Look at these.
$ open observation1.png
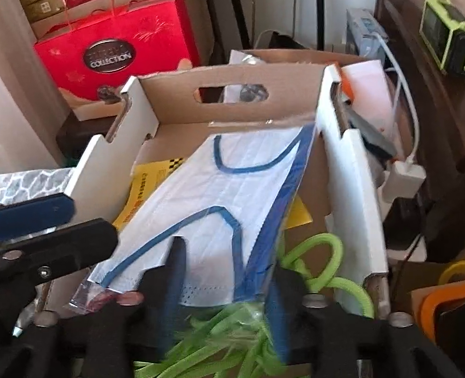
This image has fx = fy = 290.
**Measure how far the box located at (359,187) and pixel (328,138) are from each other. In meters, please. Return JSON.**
{"result_m": 0.078}

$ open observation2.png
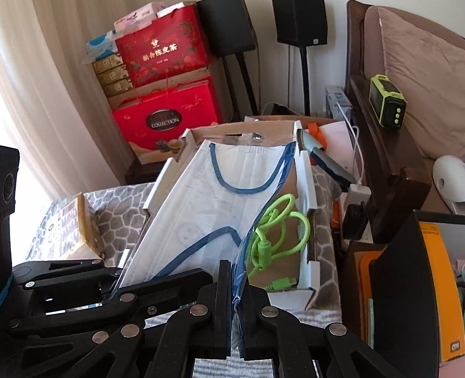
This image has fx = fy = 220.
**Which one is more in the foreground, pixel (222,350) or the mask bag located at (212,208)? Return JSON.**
{"result": "pixel (222,350)"}

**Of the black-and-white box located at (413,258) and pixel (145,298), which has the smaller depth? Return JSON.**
{"result": "pixel (145,298)"}

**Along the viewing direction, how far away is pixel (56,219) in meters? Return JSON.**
{"result_m": 0.281}

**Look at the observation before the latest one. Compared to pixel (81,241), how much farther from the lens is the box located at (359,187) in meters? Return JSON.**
{"result_m": 0.038}

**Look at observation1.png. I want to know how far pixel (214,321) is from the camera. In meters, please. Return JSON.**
{"result_m": 0.113}

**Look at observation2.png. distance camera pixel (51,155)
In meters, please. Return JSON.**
{"result_m": 0.457}

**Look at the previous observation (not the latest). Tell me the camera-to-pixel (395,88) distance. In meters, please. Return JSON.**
{"result_m": 0.506}

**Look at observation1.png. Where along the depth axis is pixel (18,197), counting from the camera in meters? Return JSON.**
{"result_m": 0.254}

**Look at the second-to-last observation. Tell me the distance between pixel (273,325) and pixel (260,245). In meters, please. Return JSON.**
{"result_m": 0.056}

